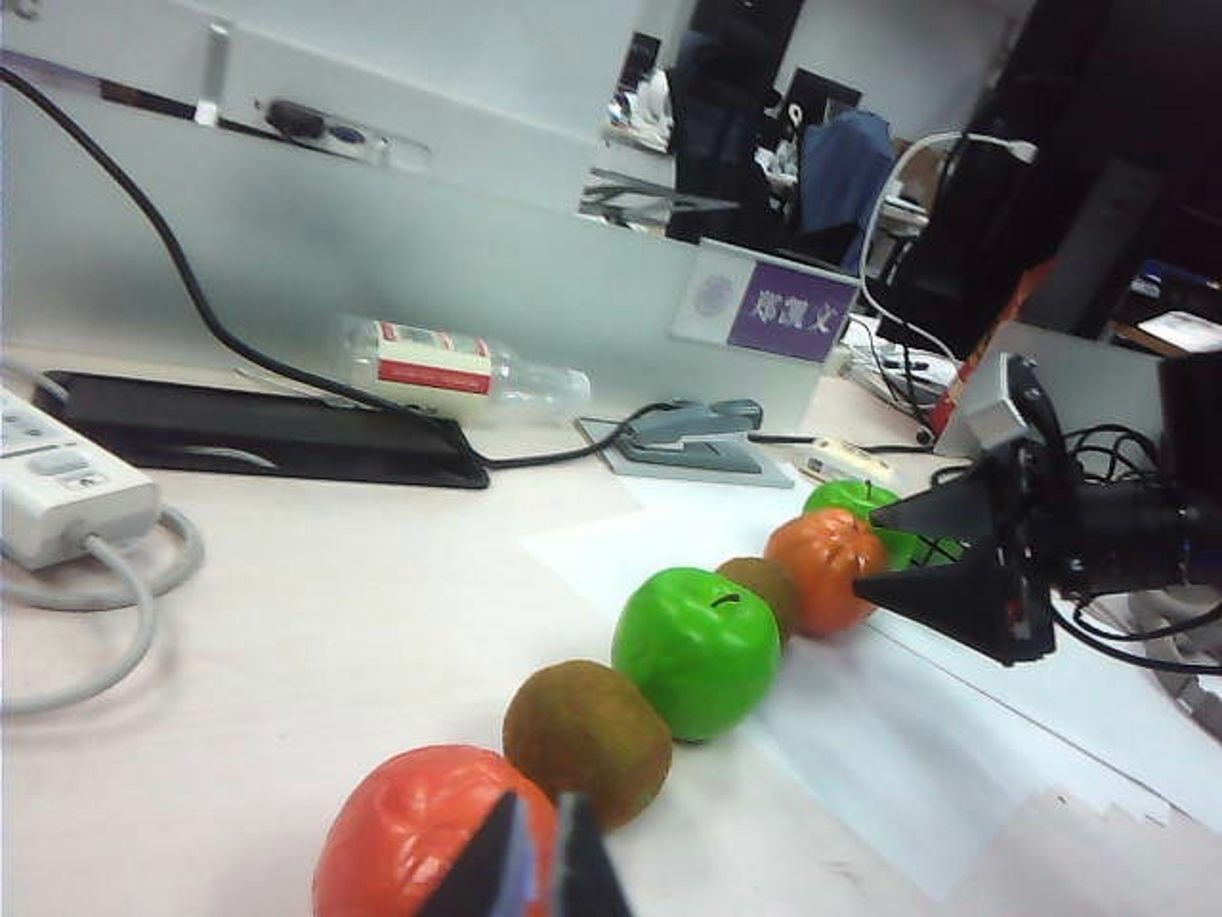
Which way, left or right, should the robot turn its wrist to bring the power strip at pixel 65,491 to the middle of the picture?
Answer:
Left
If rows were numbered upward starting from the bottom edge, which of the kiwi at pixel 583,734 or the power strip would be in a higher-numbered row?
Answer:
The power strip
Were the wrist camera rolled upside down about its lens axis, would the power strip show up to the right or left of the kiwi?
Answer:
Right
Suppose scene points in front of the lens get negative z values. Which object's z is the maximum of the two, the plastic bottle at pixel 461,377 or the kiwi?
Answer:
The kiwi
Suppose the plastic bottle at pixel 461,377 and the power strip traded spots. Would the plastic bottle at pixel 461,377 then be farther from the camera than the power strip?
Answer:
No
